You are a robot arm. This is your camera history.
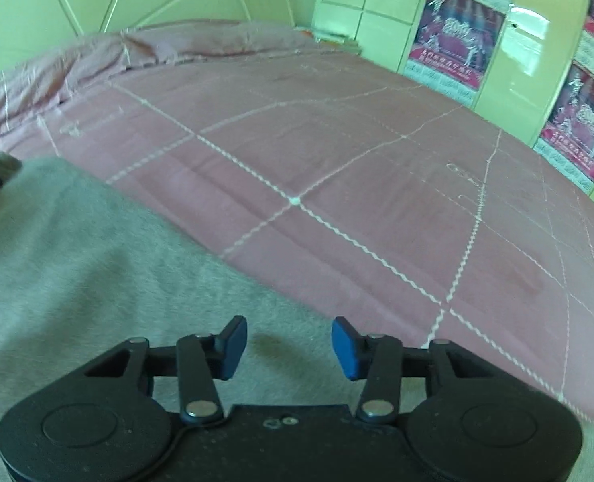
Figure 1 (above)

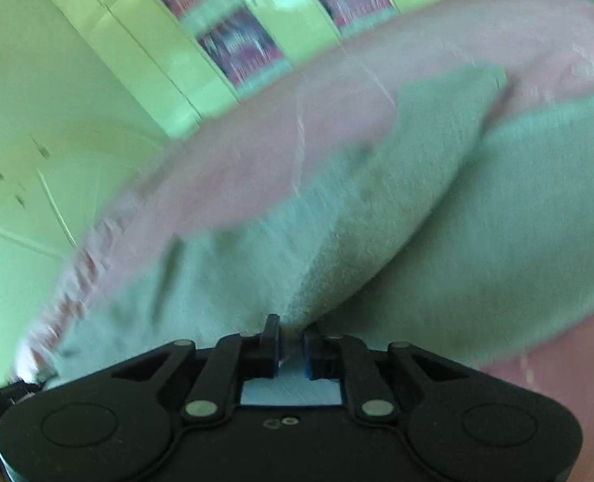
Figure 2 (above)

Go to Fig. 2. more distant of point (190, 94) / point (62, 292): point (190, 94)
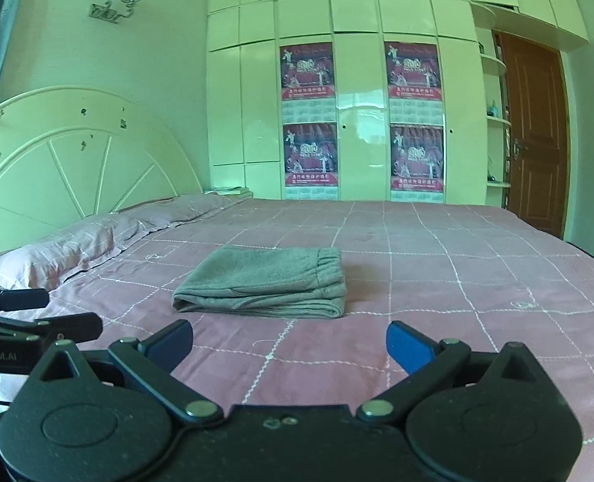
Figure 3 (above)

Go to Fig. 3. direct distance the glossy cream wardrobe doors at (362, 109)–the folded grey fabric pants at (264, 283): 68.5 inches
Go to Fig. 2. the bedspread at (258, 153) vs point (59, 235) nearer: the bedspread at (258, 153)
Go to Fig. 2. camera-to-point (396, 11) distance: 52.7 inches
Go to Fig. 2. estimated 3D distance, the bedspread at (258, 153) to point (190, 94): 63.0 inches
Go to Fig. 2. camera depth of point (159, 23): 54.0 inches
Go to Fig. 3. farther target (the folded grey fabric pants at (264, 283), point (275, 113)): point (275, 113)
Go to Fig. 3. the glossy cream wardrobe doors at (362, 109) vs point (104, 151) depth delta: 27.5 inches
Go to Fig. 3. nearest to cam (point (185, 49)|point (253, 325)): point (253, 325)
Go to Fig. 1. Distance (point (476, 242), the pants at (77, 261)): 13.9 inches
